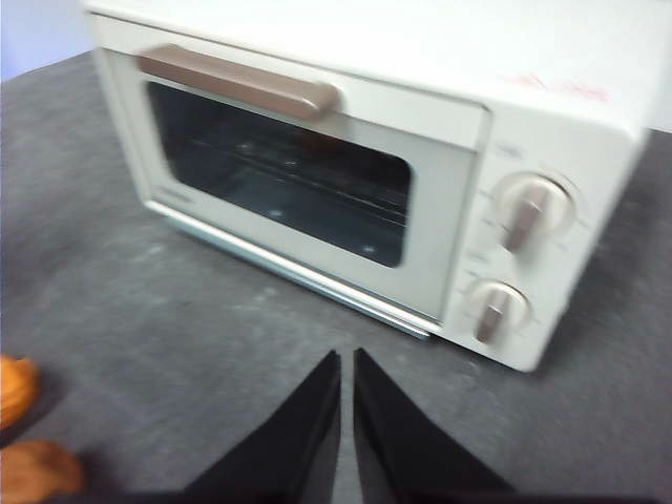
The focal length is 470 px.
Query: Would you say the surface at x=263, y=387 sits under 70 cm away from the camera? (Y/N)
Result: Y
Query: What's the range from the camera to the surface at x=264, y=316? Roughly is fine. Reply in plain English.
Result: From the viewpoint of this photo, the surface at x=264, y=316 is 38 cm away.
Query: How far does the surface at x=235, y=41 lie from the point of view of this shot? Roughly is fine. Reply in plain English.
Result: The depth at the surface at x=235, y=41 is 27 cm.
